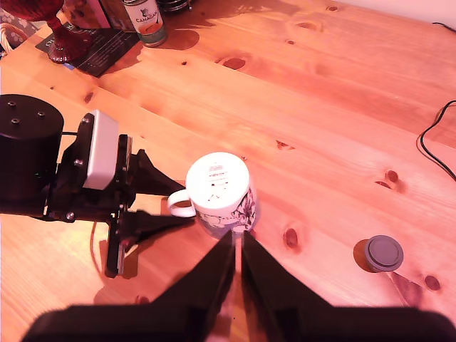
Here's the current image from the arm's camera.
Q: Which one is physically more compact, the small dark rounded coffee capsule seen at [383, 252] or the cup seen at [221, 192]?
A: The small dark rounded coffee capsule.
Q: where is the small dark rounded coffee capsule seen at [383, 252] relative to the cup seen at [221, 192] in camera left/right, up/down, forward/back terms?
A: 6.4 in right, 2.3 in down, 0.8 in back.
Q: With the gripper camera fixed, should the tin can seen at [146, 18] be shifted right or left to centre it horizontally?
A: Right.
